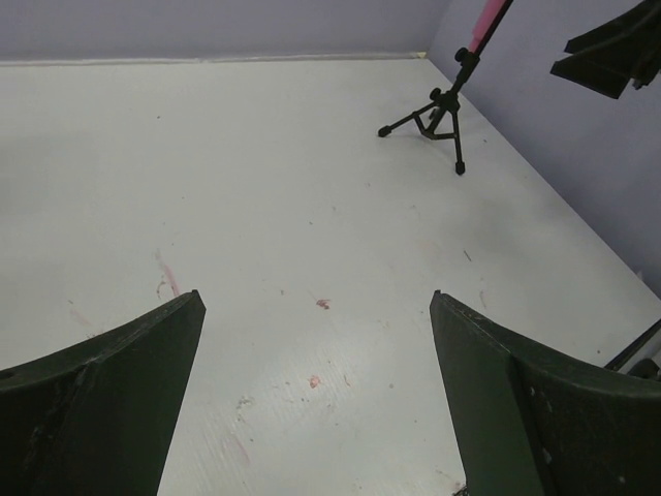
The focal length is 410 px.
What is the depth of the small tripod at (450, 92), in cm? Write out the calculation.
Physical size ≈ 15.2 cm
Endpoints: (428, 138), (470, 51)
Size in the image = sqrt((470 - 428)^2 + (138 - 51)^2) = 97 px
Distance from the camera = focal length * physical size / size in the image = 410 * 15.2 / 97 = 64.2 cm
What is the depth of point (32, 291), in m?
0.381
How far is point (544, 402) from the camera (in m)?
0.071
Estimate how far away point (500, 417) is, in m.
0.090
